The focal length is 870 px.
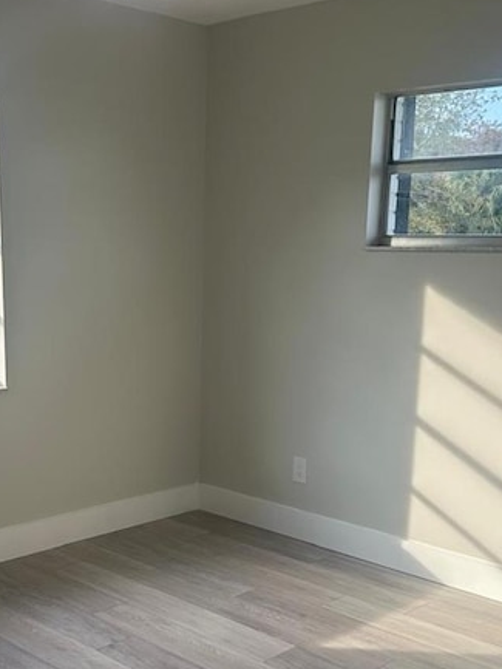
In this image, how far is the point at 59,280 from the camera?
12.9 feet

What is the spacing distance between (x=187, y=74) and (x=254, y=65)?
0.35 m

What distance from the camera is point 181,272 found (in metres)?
4.50

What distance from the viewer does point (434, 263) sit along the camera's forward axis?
12.1ft

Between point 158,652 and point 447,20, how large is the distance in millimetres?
2663

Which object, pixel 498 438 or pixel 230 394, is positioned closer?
pixel 498 438

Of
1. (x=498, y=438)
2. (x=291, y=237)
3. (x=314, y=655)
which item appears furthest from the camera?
(x=291, y=237)

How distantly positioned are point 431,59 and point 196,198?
1389mm

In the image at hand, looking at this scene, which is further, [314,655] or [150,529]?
[150,529]

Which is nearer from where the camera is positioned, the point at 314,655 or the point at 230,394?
the point at 314,655

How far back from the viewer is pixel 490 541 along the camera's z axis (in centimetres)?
358

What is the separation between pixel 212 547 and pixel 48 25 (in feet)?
8.01

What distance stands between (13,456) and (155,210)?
139 cm

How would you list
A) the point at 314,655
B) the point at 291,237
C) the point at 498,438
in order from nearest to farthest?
the point at 314,655, the point at 498,438, the point at 291,237

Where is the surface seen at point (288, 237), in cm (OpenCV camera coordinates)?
(17, -46, 421)

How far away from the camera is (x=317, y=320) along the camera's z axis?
412cm

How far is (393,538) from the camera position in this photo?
3.89m

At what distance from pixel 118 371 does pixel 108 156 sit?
1.01m

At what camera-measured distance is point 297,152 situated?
13.6ft

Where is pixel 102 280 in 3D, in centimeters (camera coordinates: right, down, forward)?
(-70, -25, 412)

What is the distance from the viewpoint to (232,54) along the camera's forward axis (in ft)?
14.4

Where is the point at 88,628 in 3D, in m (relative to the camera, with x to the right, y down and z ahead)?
(-0.61, 1.10, 3.15)

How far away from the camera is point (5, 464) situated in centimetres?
380
